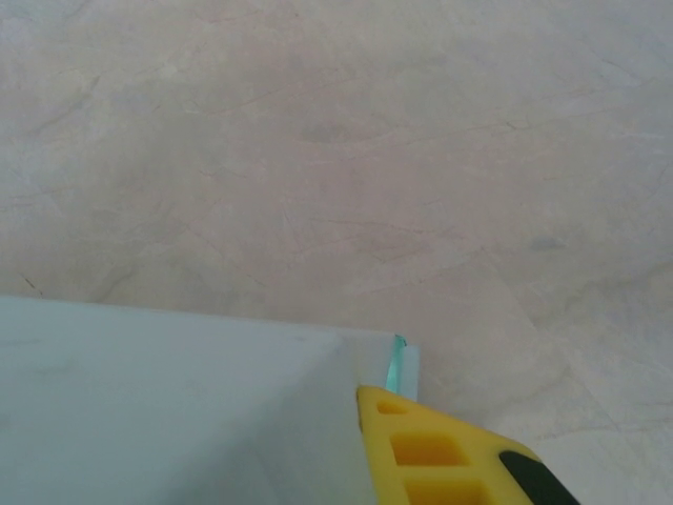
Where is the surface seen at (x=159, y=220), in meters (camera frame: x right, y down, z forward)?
(-0.096, -0.019, 0.230)

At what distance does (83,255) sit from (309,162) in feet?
0.461

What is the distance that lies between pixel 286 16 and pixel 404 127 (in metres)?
0.110

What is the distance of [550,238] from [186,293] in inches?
6.94

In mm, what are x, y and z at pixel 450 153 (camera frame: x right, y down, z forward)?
(58, -49, 201)

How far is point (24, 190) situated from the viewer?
259 mm

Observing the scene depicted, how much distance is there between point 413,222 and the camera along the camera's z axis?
196 mm

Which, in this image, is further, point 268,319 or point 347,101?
point 347,101

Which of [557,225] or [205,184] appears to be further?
[205,184]

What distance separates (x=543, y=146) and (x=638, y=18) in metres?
0.081

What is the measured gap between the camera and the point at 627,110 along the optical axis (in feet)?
0.615

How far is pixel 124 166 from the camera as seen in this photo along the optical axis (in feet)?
0.807

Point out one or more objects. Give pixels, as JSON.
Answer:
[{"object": "box", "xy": [158, 409]}]

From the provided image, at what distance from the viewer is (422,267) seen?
189mm

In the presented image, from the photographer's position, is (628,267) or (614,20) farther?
(614,20)

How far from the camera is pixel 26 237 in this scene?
0.248 m

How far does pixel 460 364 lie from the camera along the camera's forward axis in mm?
175

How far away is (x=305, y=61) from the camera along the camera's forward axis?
0.776 ft
